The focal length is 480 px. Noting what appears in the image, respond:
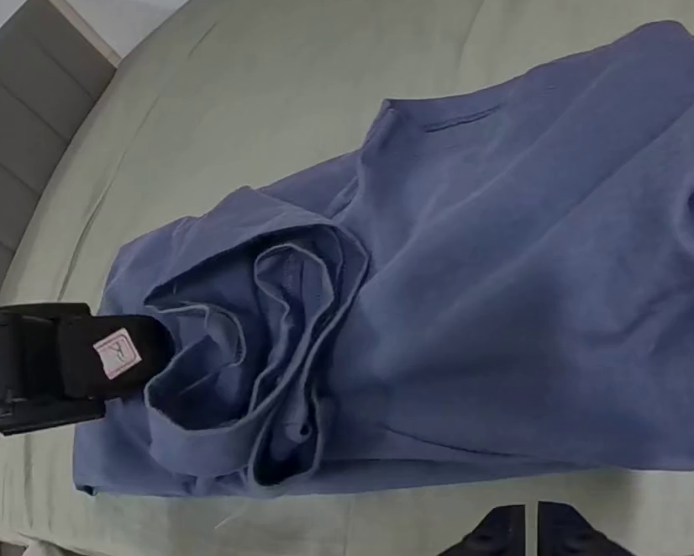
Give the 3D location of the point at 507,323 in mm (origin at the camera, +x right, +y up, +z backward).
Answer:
(49, -14, -142)

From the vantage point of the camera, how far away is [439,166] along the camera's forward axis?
0.200 meters

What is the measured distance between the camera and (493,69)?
9.89 inches

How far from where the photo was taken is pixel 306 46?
16.36 inches

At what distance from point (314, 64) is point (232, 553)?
1.150ft

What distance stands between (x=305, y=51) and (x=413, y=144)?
9.96 inches

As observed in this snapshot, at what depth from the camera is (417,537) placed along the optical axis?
0.519 ft

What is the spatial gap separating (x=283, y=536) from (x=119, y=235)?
365 millimetres

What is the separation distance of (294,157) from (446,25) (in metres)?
0.138

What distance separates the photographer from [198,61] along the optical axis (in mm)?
616

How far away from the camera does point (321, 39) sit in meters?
0.406

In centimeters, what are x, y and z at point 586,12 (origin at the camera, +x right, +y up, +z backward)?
(13.0, 16.6, -23.6)

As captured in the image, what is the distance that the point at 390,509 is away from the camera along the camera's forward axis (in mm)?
168

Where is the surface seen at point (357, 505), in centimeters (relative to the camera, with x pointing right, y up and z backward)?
(0.0, -8.7, -17.5)

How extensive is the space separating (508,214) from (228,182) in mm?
259

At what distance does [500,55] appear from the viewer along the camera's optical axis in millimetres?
254

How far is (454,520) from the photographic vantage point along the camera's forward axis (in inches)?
5.97
